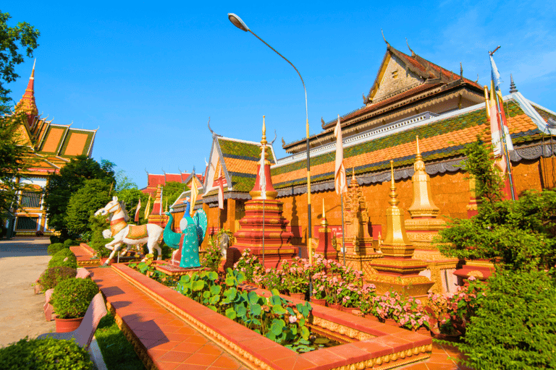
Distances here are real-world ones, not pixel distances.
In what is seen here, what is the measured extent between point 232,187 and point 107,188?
15.6 metres

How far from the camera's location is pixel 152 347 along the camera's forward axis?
3.49 metres

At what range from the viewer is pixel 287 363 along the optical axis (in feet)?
8.93

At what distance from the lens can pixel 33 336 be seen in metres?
5.00

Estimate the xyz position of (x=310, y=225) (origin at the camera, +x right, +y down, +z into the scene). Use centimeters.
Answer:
(72, 92, 683)

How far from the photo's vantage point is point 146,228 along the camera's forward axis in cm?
1188

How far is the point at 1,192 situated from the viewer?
63.5ft

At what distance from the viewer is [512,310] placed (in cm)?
212

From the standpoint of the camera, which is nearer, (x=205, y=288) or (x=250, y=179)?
(x=205, y=288)

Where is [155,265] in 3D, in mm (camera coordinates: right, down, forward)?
(-3873, 2548, 9586)

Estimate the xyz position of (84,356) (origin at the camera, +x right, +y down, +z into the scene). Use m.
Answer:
(-1.52, 1.35, 2.38)

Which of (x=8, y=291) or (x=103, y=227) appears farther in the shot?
(x=103, y=227)

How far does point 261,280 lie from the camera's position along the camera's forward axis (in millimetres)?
6980

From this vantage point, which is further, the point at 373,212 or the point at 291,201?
the point at 291,201

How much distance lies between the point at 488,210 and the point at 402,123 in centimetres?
1162

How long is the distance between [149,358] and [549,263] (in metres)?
3.95

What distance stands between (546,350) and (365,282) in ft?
14.8

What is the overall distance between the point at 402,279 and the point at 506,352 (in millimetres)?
3364

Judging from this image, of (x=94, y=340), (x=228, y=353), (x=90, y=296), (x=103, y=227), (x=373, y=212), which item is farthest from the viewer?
(x=103, y=227)

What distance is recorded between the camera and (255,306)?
4.36 m

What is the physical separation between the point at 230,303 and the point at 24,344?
3441 mm

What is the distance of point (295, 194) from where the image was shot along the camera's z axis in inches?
613

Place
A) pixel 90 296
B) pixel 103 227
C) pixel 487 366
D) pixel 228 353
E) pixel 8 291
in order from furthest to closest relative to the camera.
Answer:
pixel 103 227 > pixel 8 291 > pixel 90 296 > pixel 228 353 > pixel 487 366
